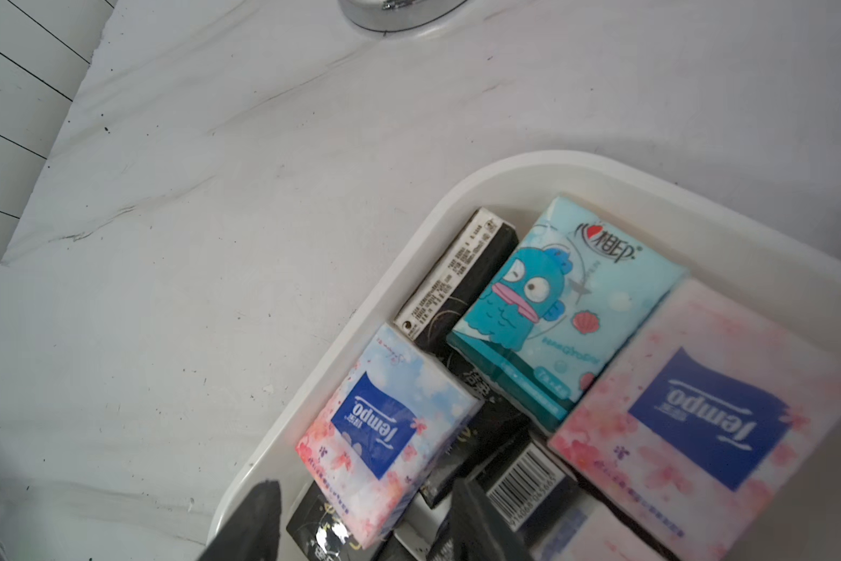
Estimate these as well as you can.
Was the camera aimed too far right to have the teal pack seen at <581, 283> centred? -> no
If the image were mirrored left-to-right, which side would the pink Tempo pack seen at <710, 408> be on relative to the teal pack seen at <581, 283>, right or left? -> left
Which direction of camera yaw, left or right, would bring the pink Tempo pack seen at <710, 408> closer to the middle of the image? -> right
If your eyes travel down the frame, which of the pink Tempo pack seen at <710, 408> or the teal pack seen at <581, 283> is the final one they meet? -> the pink Tempo pack
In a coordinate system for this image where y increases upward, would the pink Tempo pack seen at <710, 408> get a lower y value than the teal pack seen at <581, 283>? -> yes
